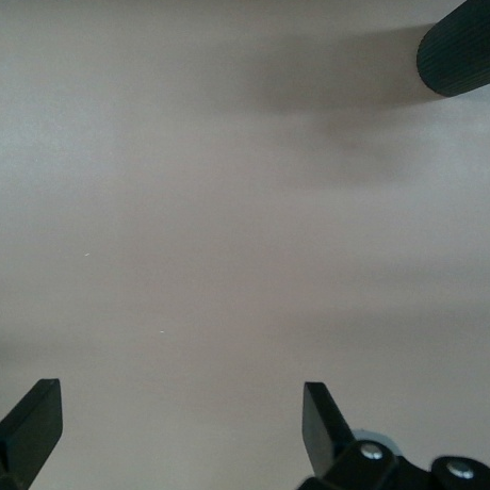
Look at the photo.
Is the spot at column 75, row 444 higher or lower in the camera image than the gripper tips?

lower

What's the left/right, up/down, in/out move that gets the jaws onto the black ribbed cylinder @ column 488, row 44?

278mm right, then 223mm up, then 255mm forward

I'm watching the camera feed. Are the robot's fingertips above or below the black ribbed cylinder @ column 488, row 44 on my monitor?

below

